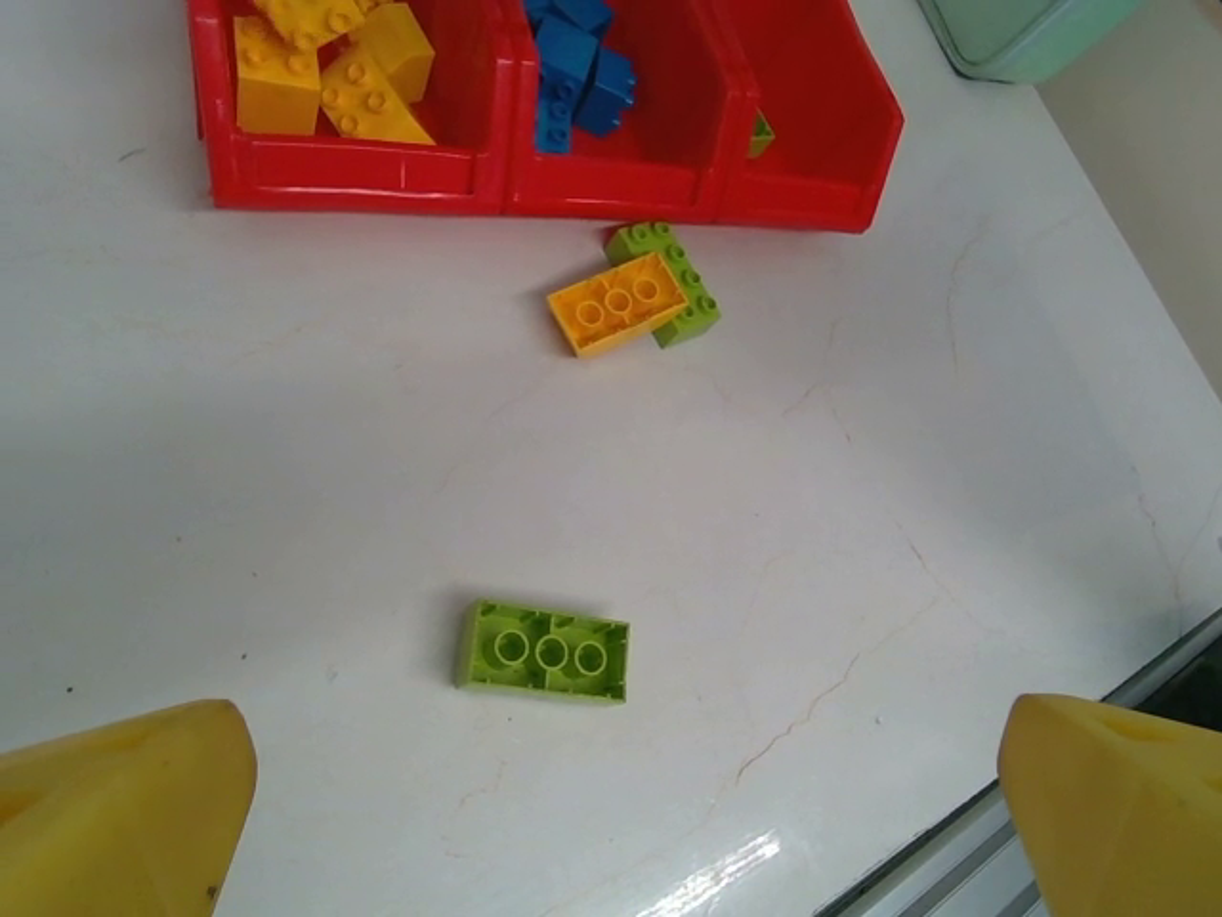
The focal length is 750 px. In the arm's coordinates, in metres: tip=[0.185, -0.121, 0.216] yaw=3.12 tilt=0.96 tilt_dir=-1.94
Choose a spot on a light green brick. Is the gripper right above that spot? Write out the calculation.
Light green brick: pixel (697, 306)
Going straight down, the gripper lands at: (371, 778)
Gap right in the image ≈ 0.132 m
Gap up in the image ≈ 0.224 m
Image right, in the arm's axes = (cos(yaw), sin(yaw)) = (cos(3.12), sin(3.12)) = (-1.000, 0.022)
Image up, in the arm's axes = (-sin(yaw), cos(yaw)) = (-0.022, -1.000)
Move = gap right × image right + gap up × image up = 0.132 × (-1.000, 0.022) + 0.224 × (-0.022, -1.000) = (-0.137, -0.221) m
Target = tip + move = (0.185, -0.121) + (-0.137, -0.221) = (0.048, -0.342) m
Distance to move = √((-0.137)² + (-0.221)²) = 0.260 m
Lined up (within 0.02 m)? 0.260 ≥ 0.02, so no
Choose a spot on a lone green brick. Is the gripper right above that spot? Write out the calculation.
Lone green brick: pixel (545, 650)
Going straight down, the gripper lands at: (371, 778)
Gap right in the image ≈ 0.059 m
Gap up in the image ≈ 0.046 m
Image right, in the arm's axes = (cos(yaw), sin(yaw)) = (cos(3.12), sin(3.12)) = (-1.000, 0.022)
Image up, in the arm's axes = (-sin(yaw), cos(yaw)) = (-0.022, -1.000)
Move = gap right × image right + gap up × image up = 0.059 × (-1.000, 0.022) + 0.046 × (-0.022, -1.000) = (-0.060, -0.045) m
Target = tip + move = (0.185, -0.121) + (-0.060, -0.045) = (0.125, -0.166) m
Distance to move = √((-0.060)² + (-0.045)²) = 0.075 m
Lined up (within 0.02 m)? 0.075 ≥ 0.02, so no
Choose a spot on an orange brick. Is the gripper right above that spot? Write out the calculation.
Orange brick: pixel (619, 304)
Going straight down, the gripper lands at: (371, 778)
Gap right in the image ≈ 0.086 m
Gap up in the image ≈ 0.211 m
Image right, in the arm's axes = (cos(yaw), sin(yaw)) = (cos(3.12), sin(3.12)) = (-1.000, 0.022)
Image up, in the arm's axes = (-sin(yaw), cos(yaw)) = (-0.022, -1.000)
Move = gap right × image right + gap up × image up = 0.086 × (-1.000, 0.022) + 0.211 × (-0.022, -1.000) = (-0.091, -0.209) m
Target = tip + move = (0.185, -0.121) + (-0.091, -0.209) = (0.094, -0.330) m
Distance to move = √((-0.091)² + (-0.209)²) = 0.228 m
Lined up (within 0.02 m)? 0.228 ≥ 0.02, so no
